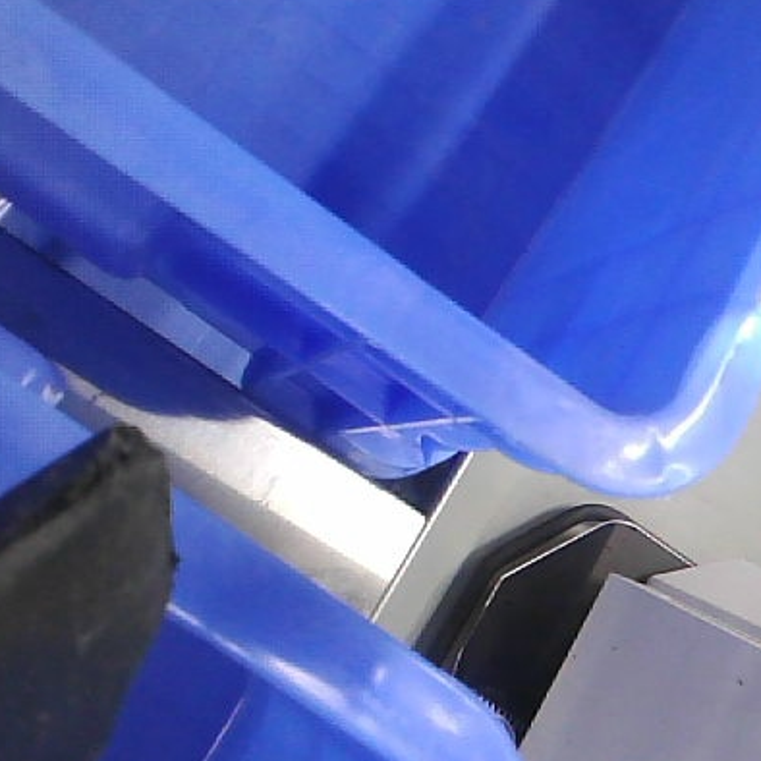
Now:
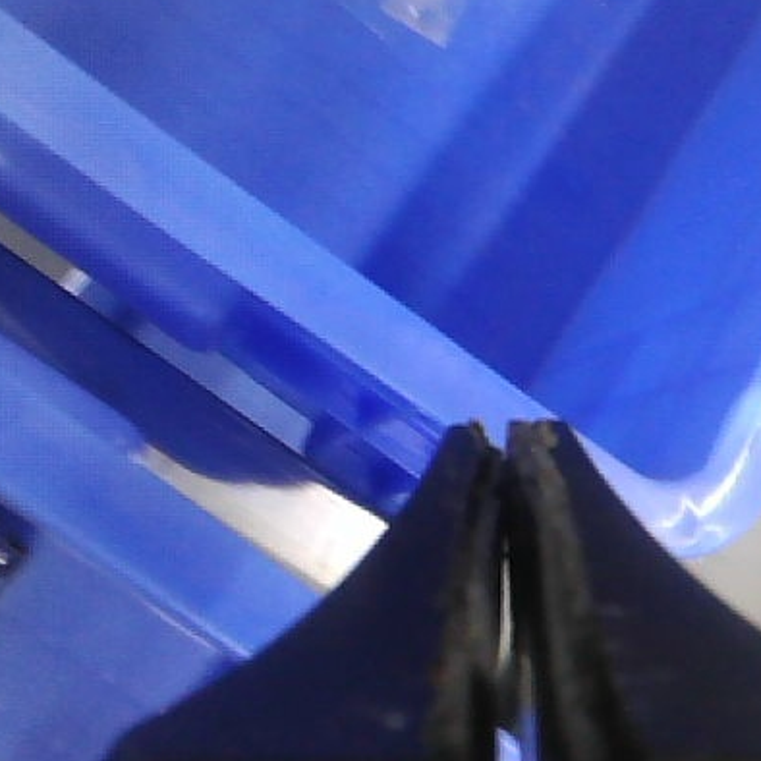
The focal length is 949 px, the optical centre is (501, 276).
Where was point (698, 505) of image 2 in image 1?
[666, 438]
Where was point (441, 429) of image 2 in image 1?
[393, 363]
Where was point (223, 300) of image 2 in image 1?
[147, 220]
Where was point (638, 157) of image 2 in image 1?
[598, 80]
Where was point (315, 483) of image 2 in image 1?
[255, 417]
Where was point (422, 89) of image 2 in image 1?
[371, 2]
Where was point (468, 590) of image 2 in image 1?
on the gripper
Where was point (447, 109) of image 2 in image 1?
[398, 24]
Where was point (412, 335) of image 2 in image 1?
[361, 260]
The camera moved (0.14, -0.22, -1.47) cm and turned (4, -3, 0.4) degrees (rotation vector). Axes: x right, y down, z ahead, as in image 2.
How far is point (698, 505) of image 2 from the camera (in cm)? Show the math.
Same point in image 1: (666, 438)
Lens distortion: small
Without the rotation = (666, 438) rotated by (-4, 3, -0.4) degrees = (722, 508)
Disparity in x = 722 - 698 = 24 px
Pixels from centre = 722 - 501 = 221 px
Depth = (focal length * move right - pixels from centre * move ahead) / disparity = (949 * 0.14 - 221 * (-1.47)) / 24 = (132.86 - (-324.87)) / 24 = 457.73 / 24 = 19.1 cm
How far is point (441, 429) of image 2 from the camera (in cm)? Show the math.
Same point in image 1: (393, 363)
Lens distortion: small
Without the rotation = (393, 363) rotated by (-4, 3, -0.4) degrees = (443, 430)
Disparity in x = 443 - 441 = 2 px, too small to triangulate
Depth by eye ~ 17.1 cm
